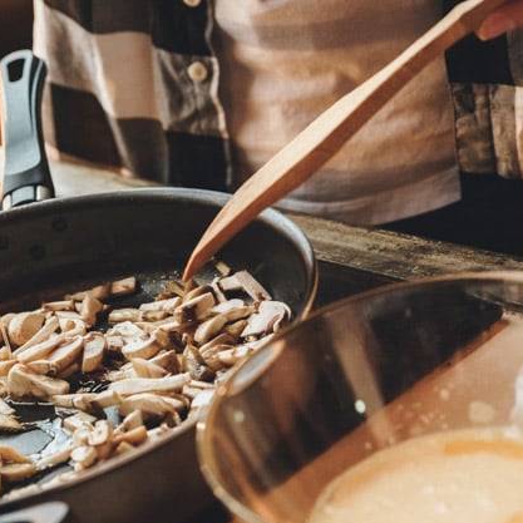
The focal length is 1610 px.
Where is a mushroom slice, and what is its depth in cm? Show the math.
Location: (151, 384)
Endpoints: (110, 388), (190, 379)
Span in the image = sqrt((190 - 110)**2 + (388 - 379)**2) = 81 px
Physical span ~ 3.4 cm
Depth = focal length * physical span / span in the image = 1610 * 3.4 / 81 = 67.6 cm
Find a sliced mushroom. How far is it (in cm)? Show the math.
Location: (34, 384)
Endpoints: (8, 380), (68, 390)
Span in the image = sqrt((68 - 8)**2 + (390 - 380)**2) = 61 px
Physical span ~ 2.7 cm
Depth = focal length * physical span / span in the image = 1610 * 2.7 / 61 = 71.3 cm
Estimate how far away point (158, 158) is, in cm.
95.2
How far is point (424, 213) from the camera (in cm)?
85.7
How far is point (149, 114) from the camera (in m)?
0.938
